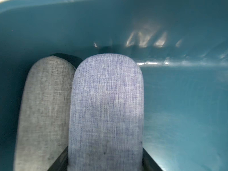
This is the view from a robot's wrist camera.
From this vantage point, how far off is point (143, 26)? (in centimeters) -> 7.6 cm
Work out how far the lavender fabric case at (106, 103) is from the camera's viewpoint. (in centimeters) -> 7.0 cm
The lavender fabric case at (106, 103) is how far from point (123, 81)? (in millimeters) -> 20 mm
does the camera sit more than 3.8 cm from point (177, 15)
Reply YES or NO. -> YES
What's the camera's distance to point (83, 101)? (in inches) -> 2.8 in
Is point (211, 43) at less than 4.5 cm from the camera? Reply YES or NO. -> NO
